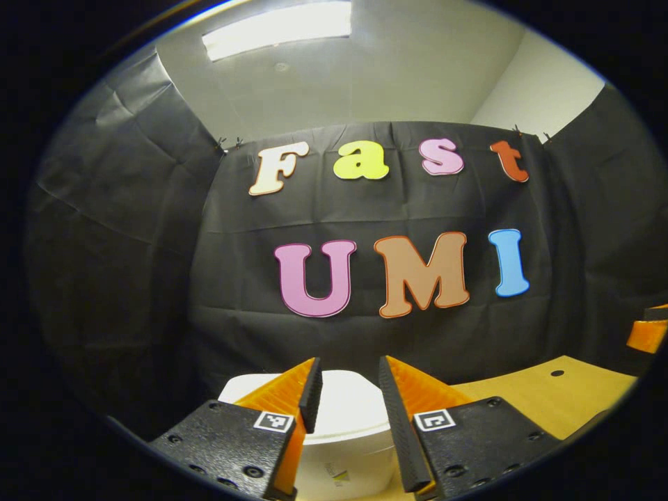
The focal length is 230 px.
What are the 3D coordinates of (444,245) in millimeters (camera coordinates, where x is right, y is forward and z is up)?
(382, 692, 19)

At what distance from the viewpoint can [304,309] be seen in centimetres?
74.5

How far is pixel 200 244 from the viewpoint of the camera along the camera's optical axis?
0.822 m

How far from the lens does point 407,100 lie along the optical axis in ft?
4.582

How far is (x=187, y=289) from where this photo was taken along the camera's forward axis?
2.467 ft

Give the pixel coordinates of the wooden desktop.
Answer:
(547, 396)

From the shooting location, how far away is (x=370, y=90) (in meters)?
1.344

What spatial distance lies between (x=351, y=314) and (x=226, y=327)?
1.655 feet

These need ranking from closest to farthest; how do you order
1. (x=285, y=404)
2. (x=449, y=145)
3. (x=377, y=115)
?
(x=285, y=404), (x=449, y=145), (x=377, y=115)

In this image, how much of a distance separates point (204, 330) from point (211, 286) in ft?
0.705

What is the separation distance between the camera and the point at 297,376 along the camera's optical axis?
0.107 meters

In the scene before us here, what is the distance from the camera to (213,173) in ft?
3.028

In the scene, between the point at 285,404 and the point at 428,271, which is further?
the point at 428,271

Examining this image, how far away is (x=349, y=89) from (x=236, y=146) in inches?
44.36

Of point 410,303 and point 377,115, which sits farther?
point 377,115

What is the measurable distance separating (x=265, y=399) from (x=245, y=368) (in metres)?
0.877

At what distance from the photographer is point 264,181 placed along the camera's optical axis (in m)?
0.892

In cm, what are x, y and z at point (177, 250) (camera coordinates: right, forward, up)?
(-60.7, 69.8, 0.0)
